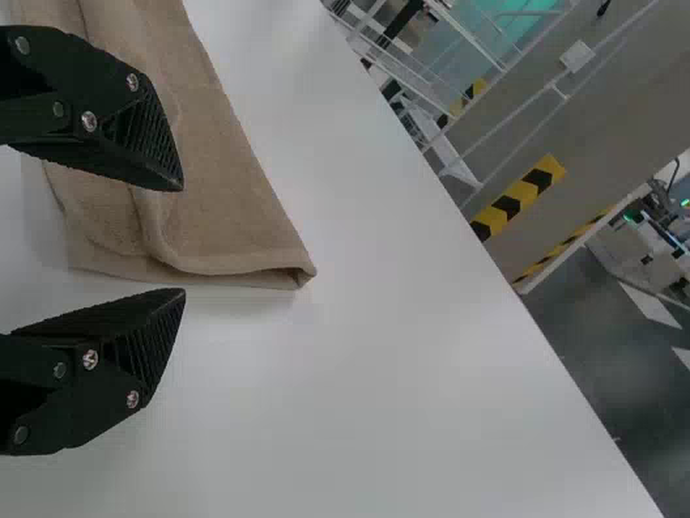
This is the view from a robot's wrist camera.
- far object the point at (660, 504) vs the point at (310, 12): point at (660, 504)
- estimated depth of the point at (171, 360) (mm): 261
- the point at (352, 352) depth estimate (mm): 359
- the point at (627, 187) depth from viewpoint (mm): 2682
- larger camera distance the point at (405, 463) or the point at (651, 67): point at (651, 67)
